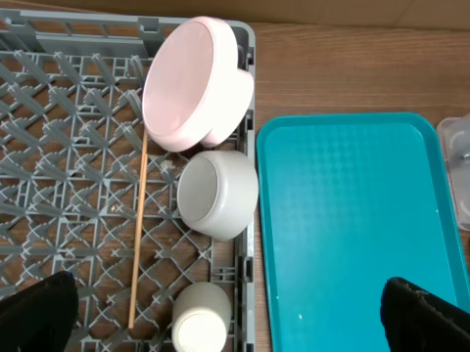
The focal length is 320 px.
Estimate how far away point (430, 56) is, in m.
0.581
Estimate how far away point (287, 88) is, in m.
0.541
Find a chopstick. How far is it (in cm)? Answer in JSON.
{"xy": [144, 151], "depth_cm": 47.4}
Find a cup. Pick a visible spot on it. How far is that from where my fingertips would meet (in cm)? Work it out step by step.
Where the fingertips would meet: at (228, 289), depth: about 9.5 cm
Cup: at (217, 185), depth: about 36.3 cm
Forward = object depth - fingertip depth = 36.3 - 9.5 = 26.8 cm
Right of the fingertips: about -1.5 cm
Down from the fingertips: about -2.4 cm
Distance = sqrt(forward^2 + right^2 + down^2) = sqrt(26.8^2 + (-1.5)^2 + (-2.4)^2) = 26.9 cm
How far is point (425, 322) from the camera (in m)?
0.075
